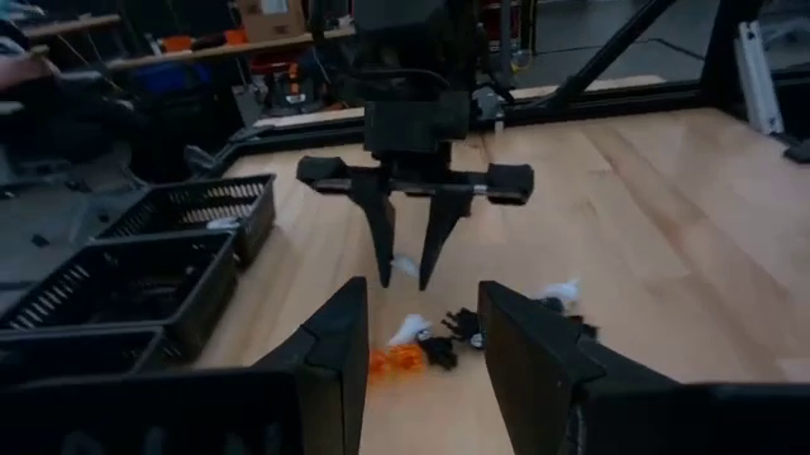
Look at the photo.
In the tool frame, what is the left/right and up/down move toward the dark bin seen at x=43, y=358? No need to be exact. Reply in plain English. Roughly 26cm to the left and 12cm down.
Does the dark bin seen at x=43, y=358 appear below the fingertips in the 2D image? Yes.
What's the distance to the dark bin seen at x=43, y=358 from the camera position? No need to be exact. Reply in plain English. 28cm from the camera.
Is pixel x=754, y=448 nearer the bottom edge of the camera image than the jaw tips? Yes.
